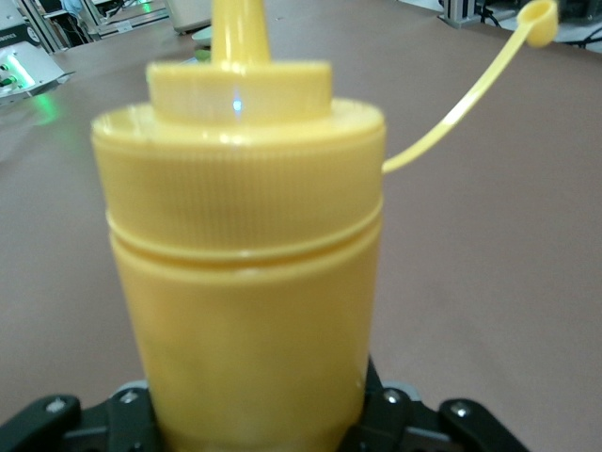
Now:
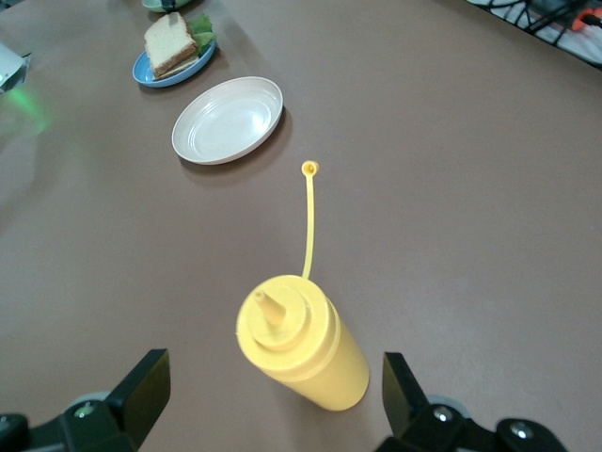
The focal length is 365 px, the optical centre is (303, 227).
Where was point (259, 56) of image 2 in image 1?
hidden
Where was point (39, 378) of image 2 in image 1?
out of view
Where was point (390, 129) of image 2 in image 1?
[448, 144]
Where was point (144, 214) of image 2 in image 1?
[92, 209]
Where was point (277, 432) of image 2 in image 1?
out of view
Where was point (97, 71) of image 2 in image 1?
[124, 83]
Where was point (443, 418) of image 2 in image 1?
on the gripper
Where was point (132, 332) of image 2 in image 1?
out of view
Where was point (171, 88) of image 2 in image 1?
hidden
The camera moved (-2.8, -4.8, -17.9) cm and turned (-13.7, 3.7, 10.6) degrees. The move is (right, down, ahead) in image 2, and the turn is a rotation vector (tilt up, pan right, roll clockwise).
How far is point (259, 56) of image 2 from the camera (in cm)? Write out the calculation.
Match in image 1: hidden, so can't triangulate
Depth by eye ≈ 71.5 cm
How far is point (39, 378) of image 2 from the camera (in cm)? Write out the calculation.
Match in image 1: out of view, so can't triangulate
Depth by eye ≈ 45.0 cm
